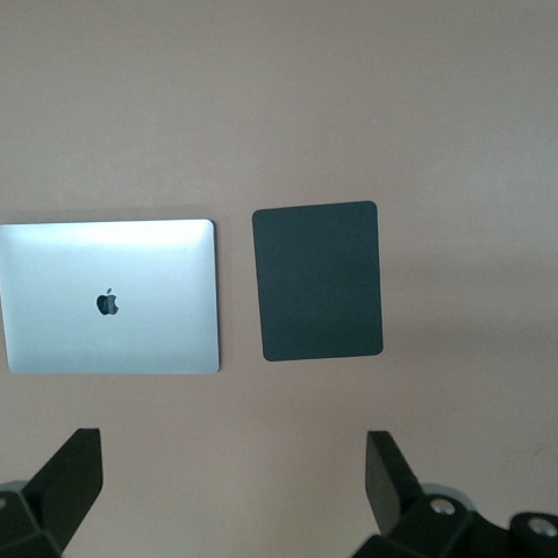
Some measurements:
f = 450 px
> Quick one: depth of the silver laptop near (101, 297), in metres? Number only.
0.620
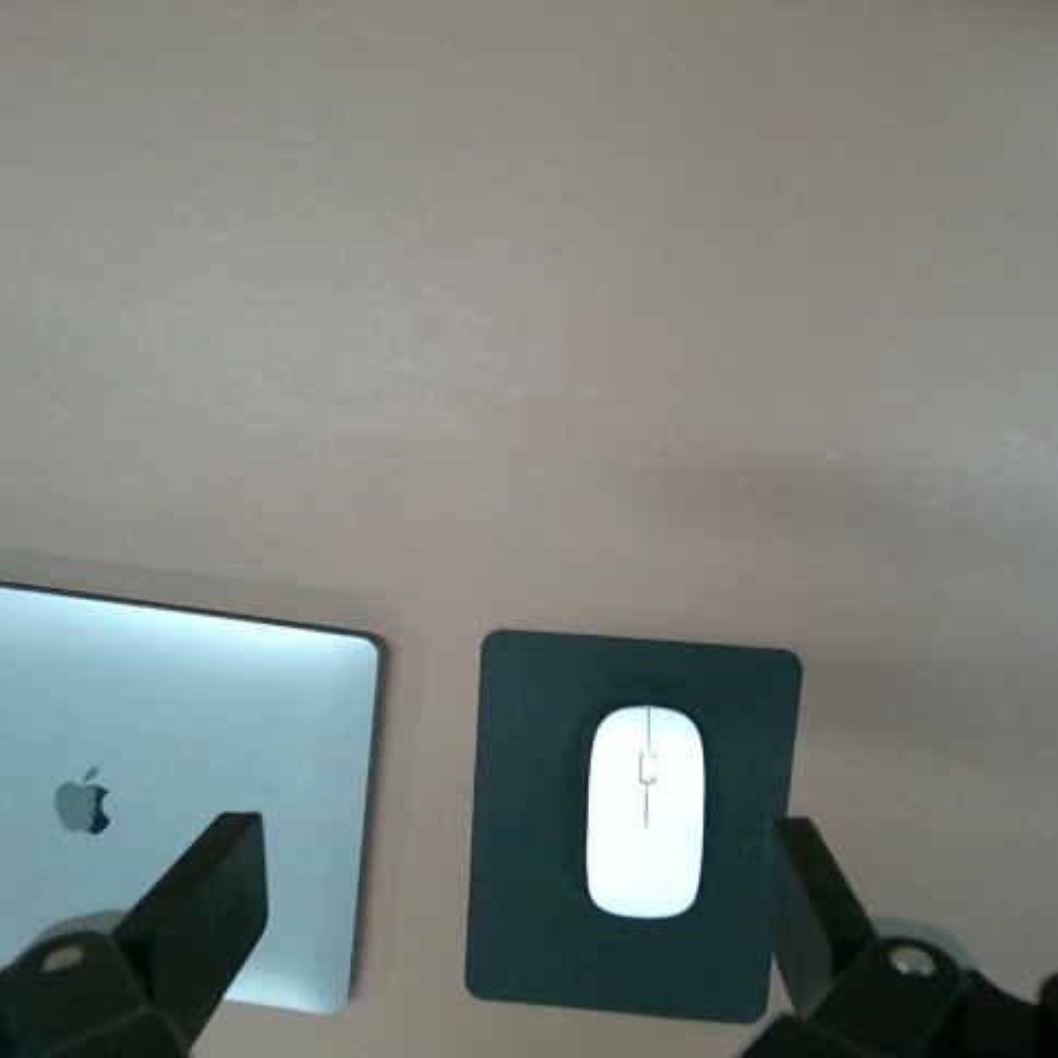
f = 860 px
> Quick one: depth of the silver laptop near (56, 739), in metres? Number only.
0.449
